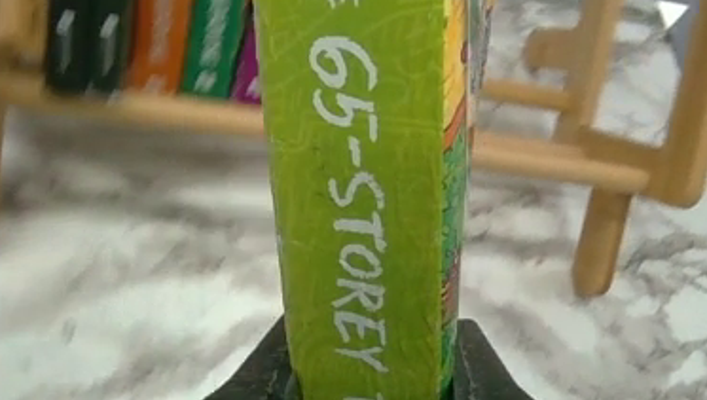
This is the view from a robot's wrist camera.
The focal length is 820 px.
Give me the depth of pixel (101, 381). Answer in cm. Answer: 39.1 cm.
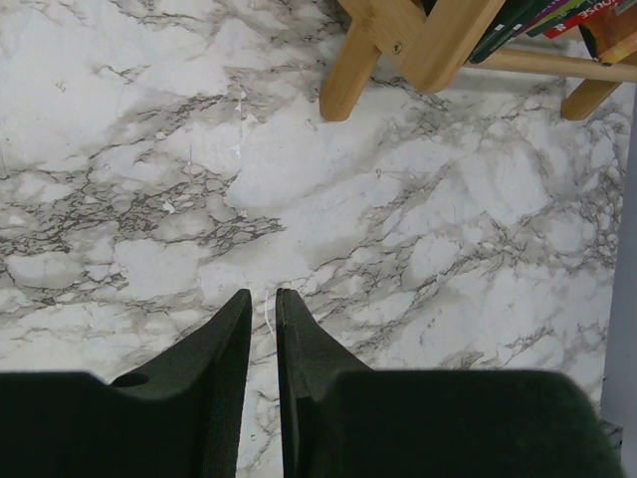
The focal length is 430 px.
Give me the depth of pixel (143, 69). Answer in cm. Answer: 26.4 cm.
